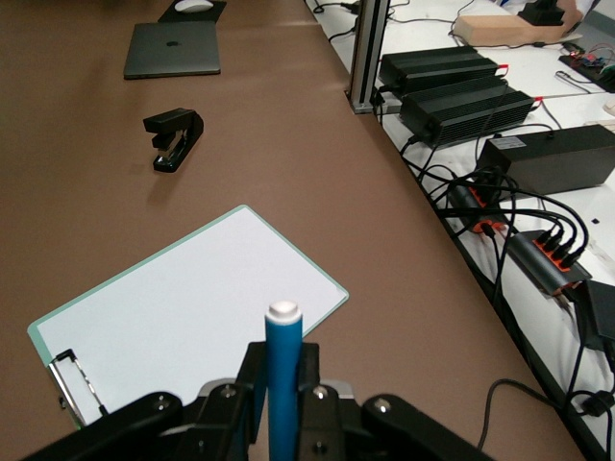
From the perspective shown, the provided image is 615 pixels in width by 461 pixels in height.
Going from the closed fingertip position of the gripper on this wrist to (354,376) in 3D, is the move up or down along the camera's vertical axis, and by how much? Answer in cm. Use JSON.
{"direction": "down", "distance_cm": 9.6}

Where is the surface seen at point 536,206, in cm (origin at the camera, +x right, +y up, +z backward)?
(37.7, 4.2, -61.2)

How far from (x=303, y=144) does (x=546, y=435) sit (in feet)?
1.789

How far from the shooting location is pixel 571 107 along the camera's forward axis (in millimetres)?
855

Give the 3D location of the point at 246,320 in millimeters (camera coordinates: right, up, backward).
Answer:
(-75, -104, -438)

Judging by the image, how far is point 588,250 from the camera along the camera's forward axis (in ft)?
1.816

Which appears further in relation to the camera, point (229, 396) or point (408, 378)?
point (408, 378)

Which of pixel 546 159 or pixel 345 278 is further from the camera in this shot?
pixel 546 159

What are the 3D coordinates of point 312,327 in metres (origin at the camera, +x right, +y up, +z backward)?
(0.003, -0.112, -0.436)

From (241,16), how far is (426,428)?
4.158 feet

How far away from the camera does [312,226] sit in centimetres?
54.9

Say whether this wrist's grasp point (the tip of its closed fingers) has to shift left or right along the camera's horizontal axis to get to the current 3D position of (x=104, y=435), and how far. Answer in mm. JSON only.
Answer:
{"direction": "left", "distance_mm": 43}

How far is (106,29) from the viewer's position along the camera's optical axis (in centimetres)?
100.9

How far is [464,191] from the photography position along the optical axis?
1.921 feet

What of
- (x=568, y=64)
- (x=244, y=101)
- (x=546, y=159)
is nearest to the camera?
(x=546, y=159)

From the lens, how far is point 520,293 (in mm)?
497

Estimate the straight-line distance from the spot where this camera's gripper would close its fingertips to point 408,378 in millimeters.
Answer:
284

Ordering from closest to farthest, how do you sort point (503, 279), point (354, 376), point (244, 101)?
point (354, 376) → point (503, 279) → point (244, 101)

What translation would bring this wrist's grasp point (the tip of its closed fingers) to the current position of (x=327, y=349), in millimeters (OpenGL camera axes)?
(31, -73, -258)

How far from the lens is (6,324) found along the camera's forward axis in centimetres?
42.1

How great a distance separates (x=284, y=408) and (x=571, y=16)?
4.662 feet

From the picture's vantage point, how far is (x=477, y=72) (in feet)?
2.722

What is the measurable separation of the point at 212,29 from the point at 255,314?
0.885 m

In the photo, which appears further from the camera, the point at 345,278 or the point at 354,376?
the point at 345,278

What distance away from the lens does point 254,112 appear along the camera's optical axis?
2.475 feet

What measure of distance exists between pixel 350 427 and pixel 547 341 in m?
0.449

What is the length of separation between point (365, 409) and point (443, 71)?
85.4cm
